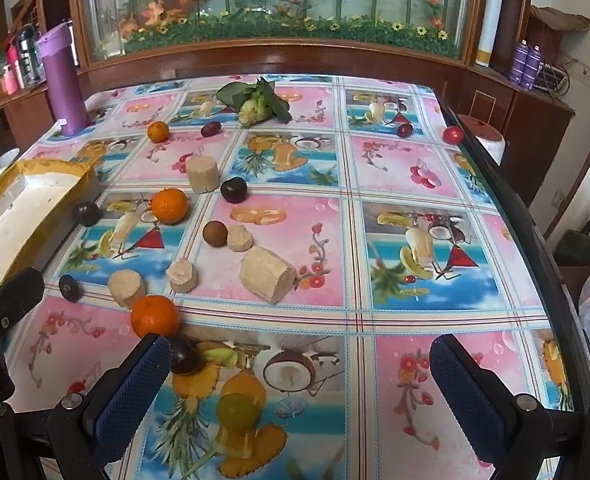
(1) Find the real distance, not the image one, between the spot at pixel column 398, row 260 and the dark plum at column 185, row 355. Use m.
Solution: Roughly 0.184 m.
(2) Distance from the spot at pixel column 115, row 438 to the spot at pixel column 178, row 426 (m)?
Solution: Around 0.117 m, point to point.
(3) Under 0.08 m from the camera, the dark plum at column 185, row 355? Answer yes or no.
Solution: no
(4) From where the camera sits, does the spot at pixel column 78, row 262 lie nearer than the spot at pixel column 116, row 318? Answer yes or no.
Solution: no
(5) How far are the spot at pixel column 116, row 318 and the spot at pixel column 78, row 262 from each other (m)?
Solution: I get 0.088 m.
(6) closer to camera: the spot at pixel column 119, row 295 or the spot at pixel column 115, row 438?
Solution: Should be the spot at pixel column 115, row 438.
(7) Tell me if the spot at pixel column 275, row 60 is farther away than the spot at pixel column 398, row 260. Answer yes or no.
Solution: yes
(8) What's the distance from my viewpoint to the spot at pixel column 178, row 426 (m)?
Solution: Depth: 0.156 m.
